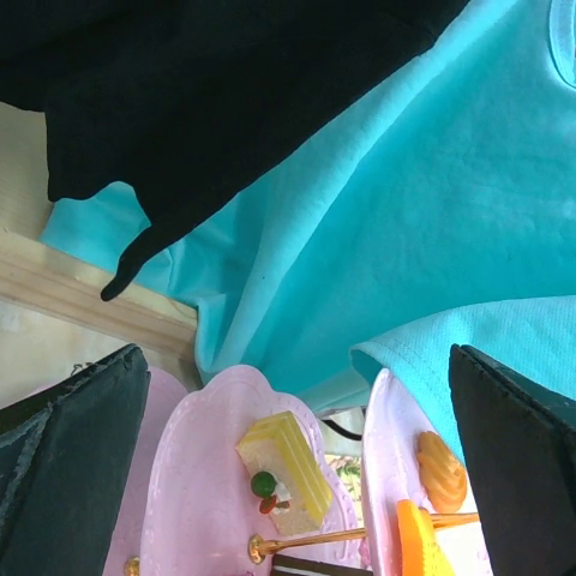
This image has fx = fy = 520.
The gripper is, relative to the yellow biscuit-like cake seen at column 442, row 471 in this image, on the left.
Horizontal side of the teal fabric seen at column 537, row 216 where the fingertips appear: left
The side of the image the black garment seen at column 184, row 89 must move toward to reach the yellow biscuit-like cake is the right.
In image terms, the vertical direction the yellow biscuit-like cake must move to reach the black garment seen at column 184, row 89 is up.
